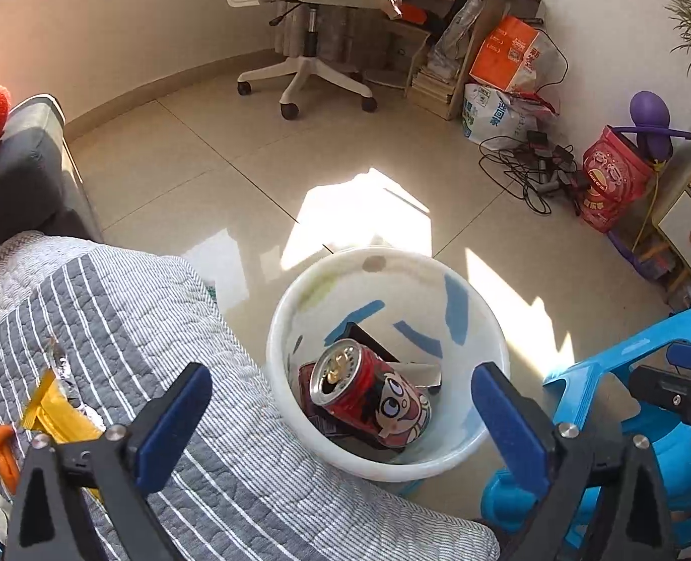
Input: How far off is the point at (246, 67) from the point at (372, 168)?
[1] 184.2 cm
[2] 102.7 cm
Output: 2
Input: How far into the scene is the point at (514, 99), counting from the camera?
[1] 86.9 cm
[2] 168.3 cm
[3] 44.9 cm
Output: 1
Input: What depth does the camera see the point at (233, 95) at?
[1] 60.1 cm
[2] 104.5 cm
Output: 2
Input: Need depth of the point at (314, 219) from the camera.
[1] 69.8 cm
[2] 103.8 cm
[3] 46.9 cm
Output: 1
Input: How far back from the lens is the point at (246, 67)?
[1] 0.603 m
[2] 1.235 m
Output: 2
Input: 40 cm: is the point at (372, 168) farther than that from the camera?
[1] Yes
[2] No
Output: 1
